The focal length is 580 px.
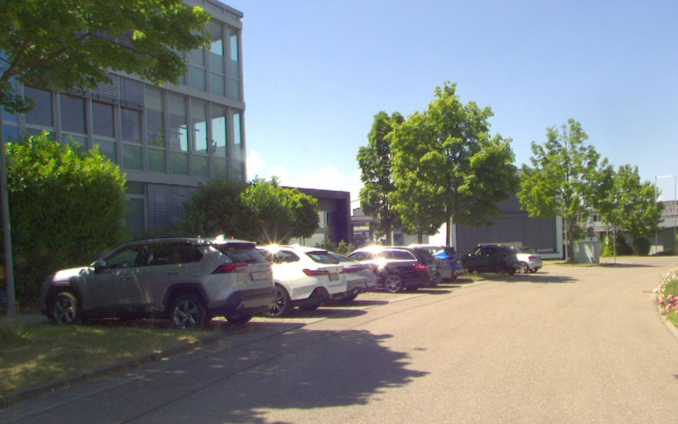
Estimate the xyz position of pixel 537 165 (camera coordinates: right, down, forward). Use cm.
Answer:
(1454, -323, 4168)

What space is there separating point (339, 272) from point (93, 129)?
11850mm

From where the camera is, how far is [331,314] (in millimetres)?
12490

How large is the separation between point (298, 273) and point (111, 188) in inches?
239

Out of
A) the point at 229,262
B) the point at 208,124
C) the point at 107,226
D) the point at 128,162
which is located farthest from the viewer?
the point at 208,124

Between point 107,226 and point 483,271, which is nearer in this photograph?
point 107,226

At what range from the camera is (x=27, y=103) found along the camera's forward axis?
897 cm

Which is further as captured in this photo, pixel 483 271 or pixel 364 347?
pixel 483 271

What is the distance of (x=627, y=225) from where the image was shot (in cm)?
5844

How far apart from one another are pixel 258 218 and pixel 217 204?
5.03ft

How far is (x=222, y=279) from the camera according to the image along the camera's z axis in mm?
9844

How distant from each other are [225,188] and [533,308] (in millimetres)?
12084

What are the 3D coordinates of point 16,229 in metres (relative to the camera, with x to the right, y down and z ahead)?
(-7.11, 0.40, 13.11)

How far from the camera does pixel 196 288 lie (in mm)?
10296

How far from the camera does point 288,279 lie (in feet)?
40.0

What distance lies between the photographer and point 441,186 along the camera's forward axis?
83.4ft

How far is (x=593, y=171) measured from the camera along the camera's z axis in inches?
1507

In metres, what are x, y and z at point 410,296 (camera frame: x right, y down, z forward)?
(2.17, 2.46, 17.30)

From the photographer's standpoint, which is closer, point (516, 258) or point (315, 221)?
point (516, 258)

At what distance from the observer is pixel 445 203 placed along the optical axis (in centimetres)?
2558

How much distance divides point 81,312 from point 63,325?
1.35ft

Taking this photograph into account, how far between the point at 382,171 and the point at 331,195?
60.5ft

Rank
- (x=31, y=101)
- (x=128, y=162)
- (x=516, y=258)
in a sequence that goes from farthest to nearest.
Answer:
(x=516, y=258) → (x=128, y=162) → (x=31, y=101)
